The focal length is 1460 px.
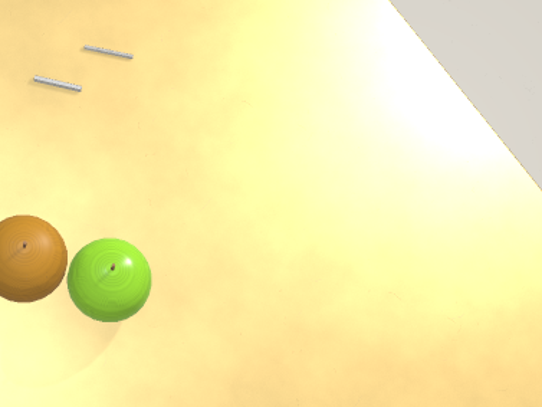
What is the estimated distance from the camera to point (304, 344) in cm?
110.2

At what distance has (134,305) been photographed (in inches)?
41.14

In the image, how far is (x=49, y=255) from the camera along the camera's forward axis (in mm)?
1032

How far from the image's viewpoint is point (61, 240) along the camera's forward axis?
1.05 m

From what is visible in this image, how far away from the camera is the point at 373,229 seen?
3.749 feet

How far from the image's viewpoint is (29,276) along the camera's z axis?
1.02m

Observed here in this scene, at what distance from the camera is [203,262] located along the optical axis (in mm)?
1109

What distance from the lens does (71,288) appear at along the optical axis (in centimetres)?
104.6
